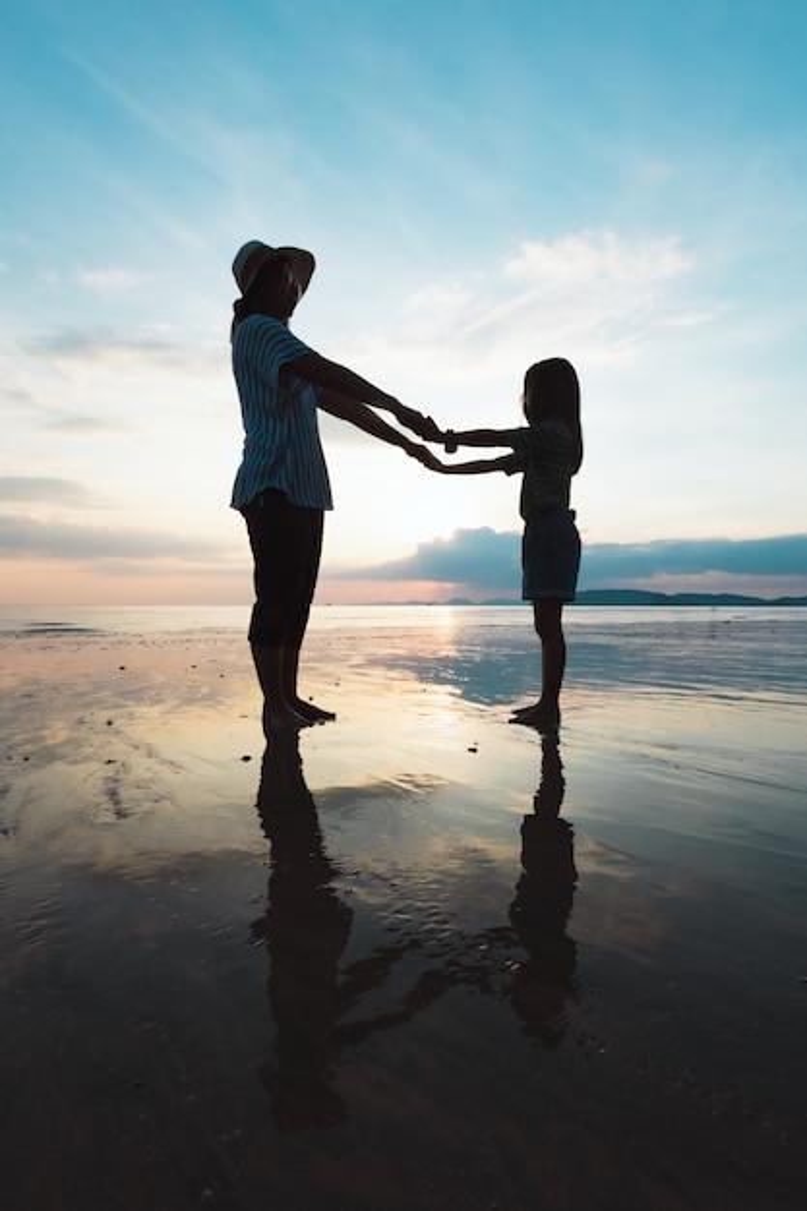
What distance is there between the striped shirt @ x=277, y=418 and the wide-brim hat @ x=268, y=254?
Estimated: 0.5 meters.
What depth does the camera see the girl's shorts at?
Somewhere near 3.0 meters.
How long is the striped shirt @ x=277, y=418 in reality?
I'd guess 0.6 meters.
The length of the girl's shorts is what?
It comes to about 0.3 meters.
